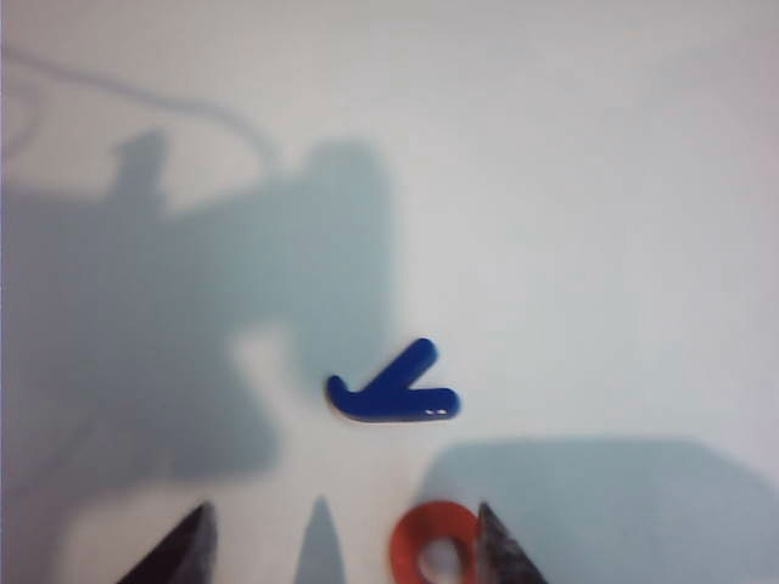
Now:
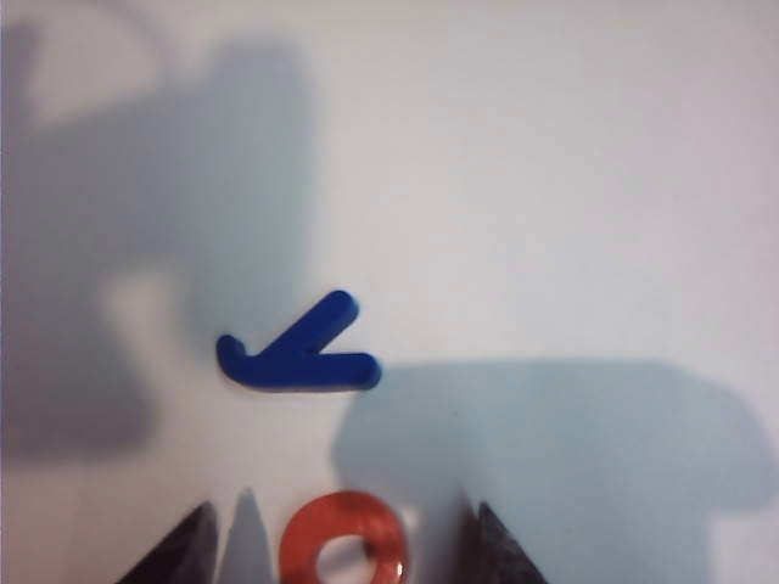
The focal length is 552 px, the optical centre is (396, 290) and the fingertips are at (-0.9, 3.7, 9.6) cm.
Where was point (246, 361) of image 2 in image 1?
[351, 397]
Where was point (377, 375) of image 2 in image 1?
[459, 407]
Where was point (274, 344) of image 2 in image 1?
[373, 383]
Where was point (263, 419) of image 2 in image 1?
[366, 443]
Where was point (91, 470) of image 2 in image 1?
[224, 488]
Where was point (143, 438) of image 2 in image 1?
[266, 462]
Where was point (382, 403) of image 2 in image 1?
[463, 429]
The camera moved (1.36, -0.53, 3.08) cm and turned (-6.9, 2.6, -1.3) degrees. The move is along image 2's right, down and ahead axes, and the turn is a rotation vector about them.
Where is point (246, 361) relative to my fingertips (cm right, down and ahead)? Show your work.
Match in image 1: (351, 397)
Lens distortion: small
Corrected for the turn = (351, 397) rotated by (6.9, -2.6, 1.3) degrees = (325, 328)
Shift in x = 325 - 246 = 79 px
Pixels from centre = 325 - 396 = -71 px
Depth = (focal length × move right - pixels from centre × move ahead) / shift = (552 × 1.36 - (-71) × 3.08) / 79 = (750.72 - (-218.68)) / 79 = 969.4 / 79 = 12.3 cm
Right of the camera = (x - centre x) × depth / focal length = (246 - 396) × 12.3 / 552 = -3.3 cm
Down from the camera = (y - centre y) × depth / focal length = (361 - 290) × 12.3 / 552 = 1.6 cm
From the fingertips = (right, down, depth) - fingertips = (-3.3, 1.6, 12.3) - (-0.9, 3.7, 9.6) = (-2.4, -2.1, 2.7) cm
Is that point where the fingertips would close? no
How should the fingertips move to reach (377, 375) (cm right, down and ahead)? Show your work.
Match in image 1: (459, 407)
Lens distortion: small
Corrected for the turn = (459, 407) rotated by (6.9, -2.6, 1.3) degrees = (431, 340)
Shift in x = 431 - 377 = 54 px
Pixels from centre = 431 - 396 = 35 px
Depth = (focal length × move right - pixels from centre × move ahead) / shift = (552 × 1.36 - 35 × 3.08) / 54 = (750.72 - 107.8) / 54 = 642.92 / 54 = 11.9 cm
Right of the camera = (x - centre x) × depth / focal length = (377 - 396) × 11.9 / 552 = -0.4 cm
Down from the camera = (y - centre y) × depth / focal length = (375 - 290) × 11.9 / 552 = 1.8 cm
From the fingertips = (right, down, depth) - fingertips = (-0.4, 1.8, 11.9) - (-0.9, 3.7, 9.6) = (0.5, -1.9, 2.3) cm
Is that point where the fingertips would close? no
